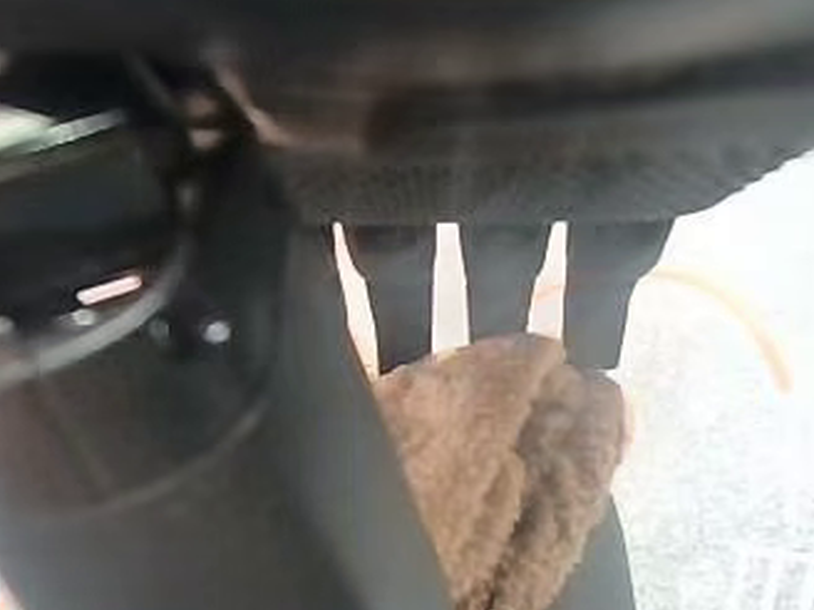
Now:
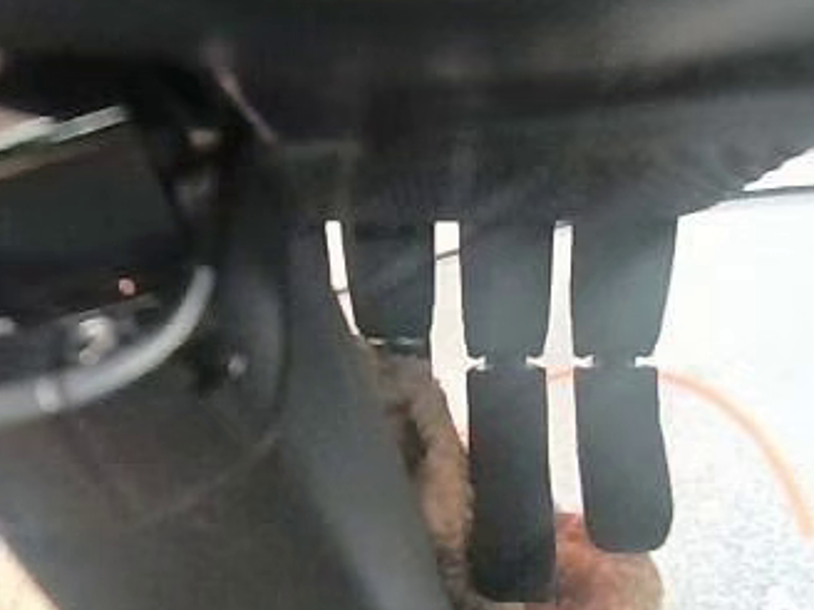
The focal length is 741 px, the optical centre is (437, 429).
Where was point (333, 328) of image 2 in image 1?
on the gripper
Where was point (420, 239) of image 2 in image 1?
on the gripper
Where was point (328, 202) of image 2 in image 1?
on the gripper
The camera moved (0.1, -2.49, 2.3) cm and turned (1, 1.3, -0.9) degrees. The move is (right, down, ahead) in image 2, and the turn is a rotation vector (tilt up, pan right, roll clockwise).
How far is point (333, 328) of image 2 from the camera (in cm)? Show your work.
Match in image 1: it moves with the camera, so can't triangulate
Estimated depth ≈ 6.1 cm
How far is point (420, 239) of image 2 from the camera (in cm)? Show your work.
Match in image 1: it moves with the camera, so can't triangulate
Estimated depth ≈ 10.6 cm
